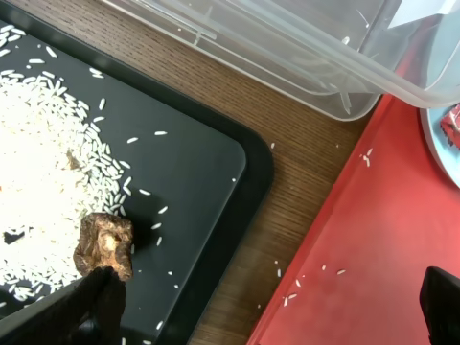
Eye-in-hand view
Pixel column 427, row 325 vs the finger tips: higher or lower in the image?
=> lower
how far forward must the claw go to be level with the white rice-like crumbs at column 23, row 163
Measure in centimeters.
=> 9.0 cm
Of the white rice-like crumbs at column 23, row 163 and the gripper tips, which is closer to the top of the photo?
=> the white rice-like crumbs at column 23, row 163
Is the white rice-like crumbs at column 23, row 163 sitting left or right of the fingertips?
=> left
